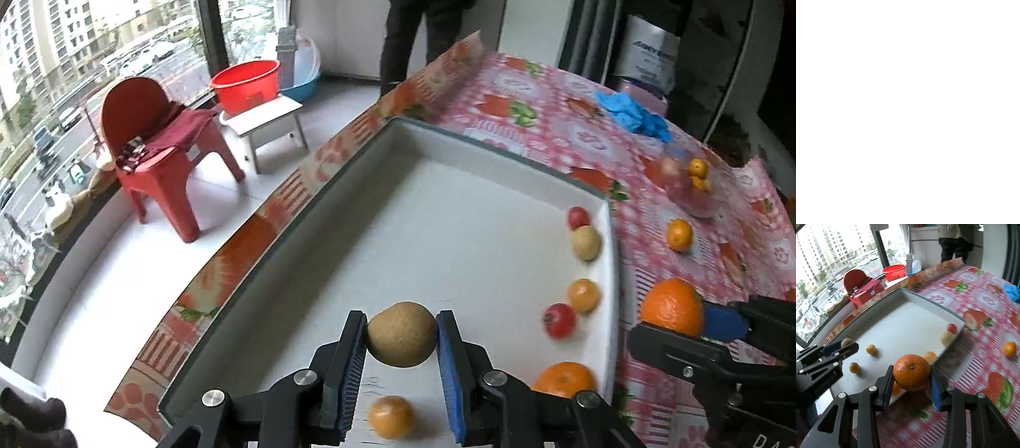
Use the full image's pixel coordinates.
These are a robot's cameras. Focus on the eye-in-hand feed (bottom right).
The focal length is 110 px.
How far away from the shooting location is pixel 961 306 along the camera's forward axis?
0.818 feet

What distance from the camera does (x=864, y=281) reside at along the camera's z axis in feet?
3.537

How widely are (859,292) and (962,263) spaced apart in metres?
0.977

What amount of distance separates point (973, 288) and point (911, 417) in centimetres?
40.6

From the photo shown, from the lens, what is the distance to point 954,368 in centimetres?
16.6

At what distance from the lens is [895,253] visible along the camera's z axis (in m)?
1.447

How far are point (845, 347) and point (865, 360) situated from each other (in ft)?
0.249

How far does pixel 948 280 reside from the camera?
340mm

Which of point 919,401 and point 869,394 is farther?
point 919,401

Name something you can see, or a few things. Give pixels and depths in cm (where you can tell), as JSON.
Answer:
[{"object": "loose mandarin", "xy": [1010, 349]}, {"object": "pink patterned tablecloth", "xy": [982, 379], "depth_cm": 14.2}, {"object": "kiwi", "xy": [846, 342], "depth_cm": 16.0}, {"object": "large orange", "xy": [911, 372], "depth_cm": 9.7}]

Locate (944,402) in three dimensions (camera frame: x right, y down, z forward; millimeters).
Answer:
(26, 48, 63)

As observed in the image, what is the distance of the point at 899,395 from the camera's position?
12.9 cm

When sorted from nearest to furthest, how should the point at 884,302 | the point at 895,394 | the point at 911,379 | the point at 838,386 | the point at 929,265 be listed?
the point at 911,379 < the point at 895,394 < the point at 838,386 < the point at 884,302 < the point at 929,265

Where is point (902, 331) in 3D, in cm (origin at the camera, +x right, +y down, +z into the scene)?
(-1.1, -1.0, 23.1)

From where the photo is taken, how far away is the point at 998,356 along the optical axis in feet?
0.506

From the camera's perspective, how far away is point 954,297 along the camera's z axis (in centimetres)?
27.6

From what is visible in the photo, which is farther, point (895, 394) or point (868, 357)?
point (868, 357)

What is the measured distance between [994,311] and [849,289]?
4.303ft
